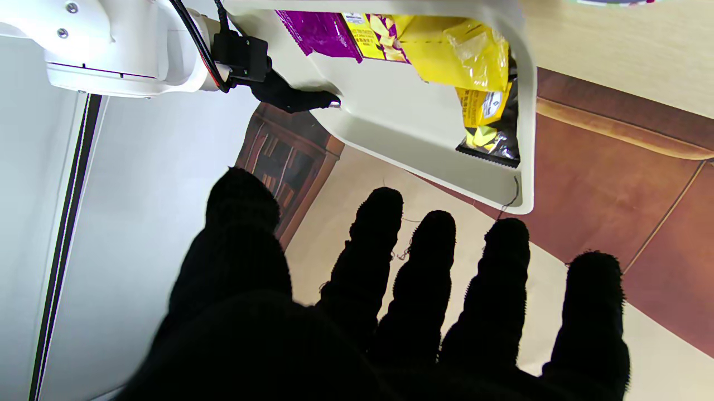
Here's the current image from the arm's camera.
I want to know how far the tray at [391, 128] is from the camera. Report lengths in centimeters. Return JSON.
Answer:
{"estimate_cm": 42.3}
Who is nearer to the camera, point [119, 257] or point [677, 133]? Return JSON.
Answer:
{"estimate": "point [677, 133]"}
I'm trying to tell which is farther from the camera, point [196, 199] or point [680, 98]. Return JSON.
Answer:
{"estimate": "point [196, 199]"}
How much farther off is point [189, 175] than point [569, 261], in centimeters? Return JSON.
Answer:
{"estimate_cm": 43.2}
the depth at point [107, 288], in centimeters? Return JSON.
Answer:
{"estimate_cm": 106.9}
Distance from the tray at [391, 128] to point [189, 175], in centimeters? Return JSON.
Answer:
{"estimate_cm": 91.6}
